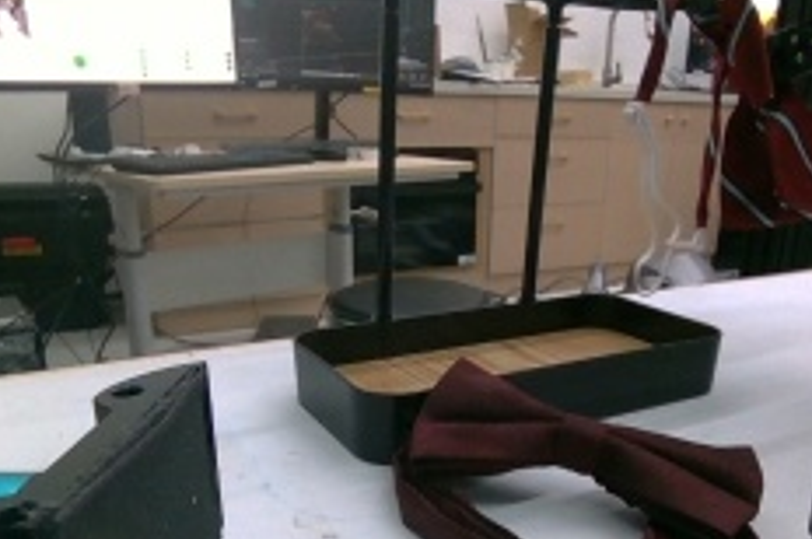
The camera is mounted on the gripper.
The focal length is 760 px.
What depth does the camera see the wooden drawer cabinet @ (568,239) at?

Approximately 300.2 centimetres.

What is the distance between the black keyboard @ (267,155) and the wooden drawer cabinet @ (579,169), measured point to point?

I'd say 159.2 centimetres.

